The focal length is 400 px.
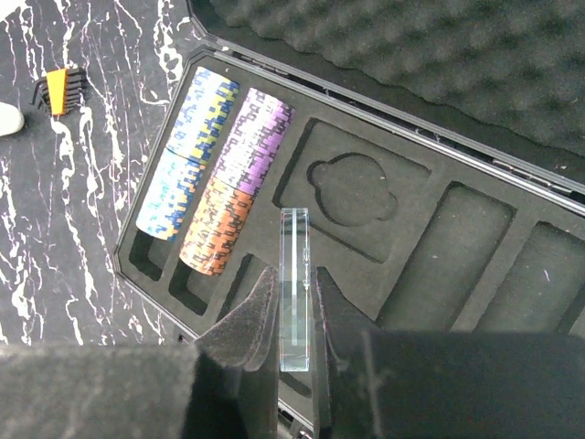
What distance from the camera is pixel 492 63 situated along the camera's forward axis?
210 mm

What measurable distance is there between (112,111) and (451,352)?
0.461 meters

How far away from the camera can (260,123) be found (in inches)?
10.68

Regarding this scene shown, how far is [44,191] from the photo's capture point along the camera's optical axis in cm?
47.1

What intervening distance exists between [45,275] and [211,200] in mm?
309

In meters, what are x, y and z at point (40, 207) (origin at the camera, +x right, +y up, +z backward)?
(-0.298, 0.015, -0.474)

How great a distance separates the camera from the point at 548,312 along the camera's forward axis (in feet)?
0.755

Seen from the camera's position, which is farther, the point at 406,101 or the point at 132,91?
the point at 132,91

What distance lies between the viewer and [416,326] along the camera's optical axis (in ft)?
0.855

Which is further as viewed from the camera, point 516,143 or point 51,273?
point 51,273

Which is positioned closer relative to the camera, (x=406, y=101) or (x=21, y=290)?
(x=406, y=101)

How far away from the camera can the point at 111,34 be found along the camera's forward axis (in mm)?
427

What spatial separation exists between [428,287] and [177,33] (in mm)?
330

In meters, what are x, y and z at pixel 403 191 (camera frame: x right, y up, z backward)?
(0.072, 0.018, -0.255)

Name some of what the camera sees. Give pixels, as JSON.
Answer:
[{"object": "clear slab", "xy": [295, 265]}]

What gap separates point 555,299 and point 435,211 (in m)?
0.087

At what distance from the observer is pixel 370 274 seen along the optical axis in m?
0.252

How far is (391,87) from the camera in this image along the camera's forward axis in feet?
0.832
